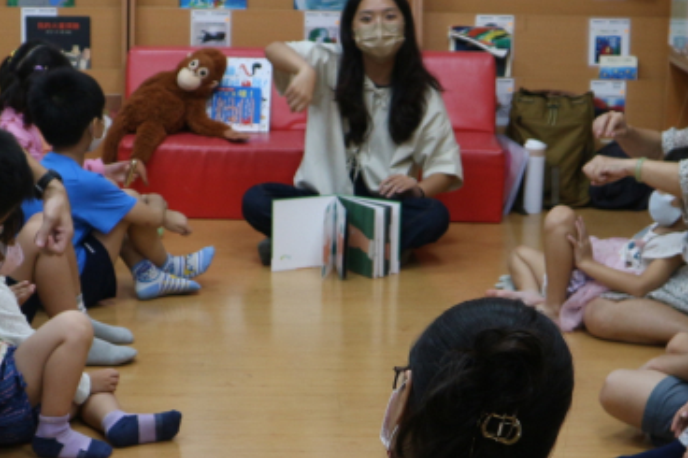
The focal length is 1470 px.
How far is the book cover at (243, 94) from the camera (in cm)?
613.7
